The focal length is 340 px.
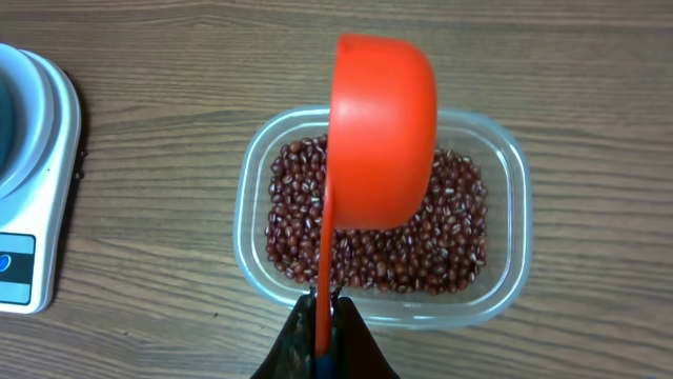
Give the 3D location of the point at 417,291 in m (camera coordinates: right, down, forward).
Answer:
(0.050, 0.061, 0.201)

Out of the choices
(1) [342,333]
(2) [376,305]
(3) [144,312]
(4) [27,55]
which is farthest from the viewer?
(4) [27,55]

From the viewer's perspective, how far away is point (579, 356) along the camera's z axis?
0.22m

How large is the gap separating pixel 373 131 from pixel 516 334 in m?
0.21

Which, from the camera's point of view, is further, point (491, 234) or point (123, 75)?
point (123, 75)

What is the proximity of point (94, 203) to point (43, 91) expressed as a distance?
0.321 feet

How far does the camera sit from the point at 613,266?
22.6 cm

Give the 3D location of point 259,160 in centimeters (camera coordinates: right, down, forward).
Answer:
(-4.4, -1.6, 20.1)

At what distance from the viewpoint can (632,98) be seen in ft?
0.80

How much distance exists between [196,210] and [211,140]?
0.06 metres

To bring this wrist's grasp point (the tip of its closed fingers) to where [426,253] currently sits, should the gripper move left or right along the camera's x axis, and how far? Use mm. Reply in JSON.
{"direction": "right", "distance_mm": 57}

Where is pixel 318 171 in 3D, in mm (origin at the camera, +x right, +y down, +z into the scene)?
(-10, -11, 220)

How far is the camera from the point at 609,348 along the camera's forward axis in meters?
0.22

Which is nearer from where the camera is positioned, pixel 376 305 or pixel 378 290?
pixel 376 305

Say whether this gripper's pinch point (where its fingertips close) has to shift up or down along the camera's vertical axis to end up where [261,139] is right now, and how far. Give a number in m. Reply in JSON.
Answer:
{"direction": "up", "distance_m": 0.063}

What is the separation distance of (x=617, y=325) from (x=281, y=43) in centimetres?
32.2

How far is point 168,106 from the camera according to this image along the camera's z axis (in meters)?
0.30

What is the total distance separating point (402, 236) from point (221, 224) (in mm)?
143

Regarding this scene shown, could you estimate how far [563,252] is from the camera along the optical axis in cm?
23.3

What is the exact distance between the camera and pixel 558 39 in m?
0.26

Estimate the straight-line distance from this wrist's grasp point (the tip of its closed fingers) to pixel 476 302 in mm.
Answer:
109

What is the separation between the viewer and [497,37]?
10.53 inches

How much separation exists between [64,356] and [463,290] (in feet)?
1.01

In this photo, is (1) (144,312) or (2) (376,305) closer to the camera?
(2) (376,305)

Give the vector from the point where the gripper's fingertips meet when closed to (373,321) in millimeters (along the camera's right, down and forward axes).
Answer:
(21, 34, 81)

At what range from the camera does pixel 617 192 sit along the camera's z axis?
0.23 meters

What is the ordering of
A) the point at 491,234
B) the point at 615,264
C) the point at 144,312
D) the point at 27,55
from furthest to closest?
the point at 27,55
the point at 144,312
the point at 615,264
the point at 491,234
